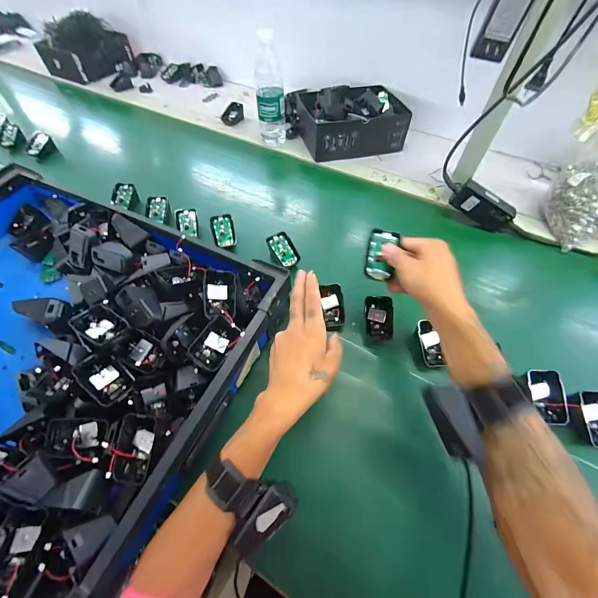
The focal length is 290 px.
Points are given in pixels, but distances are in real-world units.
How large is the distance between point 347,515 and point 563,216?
0.67 meters

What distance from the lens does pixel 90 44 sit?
3.214 feet

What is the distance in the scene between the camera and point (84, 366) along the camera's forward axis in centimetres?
35.5

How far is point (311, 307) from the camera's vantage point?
0.34 metres

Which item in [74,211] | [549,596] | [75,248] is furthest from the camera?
[74,211]

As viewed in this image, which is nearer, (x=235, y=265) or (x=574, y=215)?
(x=235, y=265)

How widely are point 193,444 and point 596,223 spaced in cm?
77.5

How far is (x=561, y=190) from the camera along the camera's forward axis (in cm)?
54.4

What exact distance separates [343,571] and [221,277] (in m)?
0.46

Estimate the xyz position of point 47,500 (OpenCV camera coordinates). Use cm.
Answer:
(-26.7, 21.4, 30.5)

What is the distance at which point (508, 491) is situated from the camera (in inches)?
9.57

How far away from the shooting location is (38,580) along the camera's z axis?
0.29 m

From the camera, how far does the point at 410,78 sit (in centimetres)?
84.3

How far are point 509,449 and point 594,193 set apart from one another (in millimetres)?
554

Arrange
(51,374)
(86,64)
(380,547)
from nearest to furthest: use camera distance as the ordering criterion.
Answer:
(51,374), (380,547), (86,64)

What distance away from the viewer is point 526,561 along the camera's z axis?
0.23 metres

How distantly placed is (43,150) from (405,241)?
3.111 feet

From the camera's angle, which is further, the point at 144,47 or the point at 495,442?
the point at 144,47

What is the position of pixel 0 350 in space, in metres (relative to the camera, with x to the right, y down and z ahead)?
(-0.479, 0.083, 0.460)

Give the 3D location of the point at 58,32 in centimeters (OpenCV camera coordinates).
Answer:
(-79.9, -88.6, 95.5)

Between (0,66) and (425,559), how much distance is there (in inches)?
89.94

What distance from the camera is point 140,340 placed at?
0.39m

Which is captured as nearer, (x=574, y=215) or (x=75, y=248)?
(x=75, y=248)
